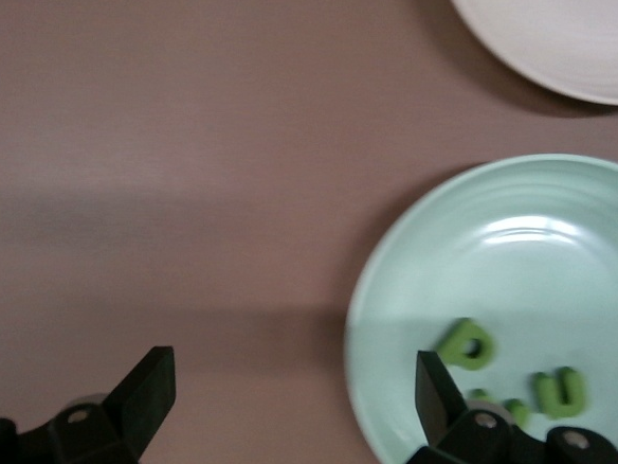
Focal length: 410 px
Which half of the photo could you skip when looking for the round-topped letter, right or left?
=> left
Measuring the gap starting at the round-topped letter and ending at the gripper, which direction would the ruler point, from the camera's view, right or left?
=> left
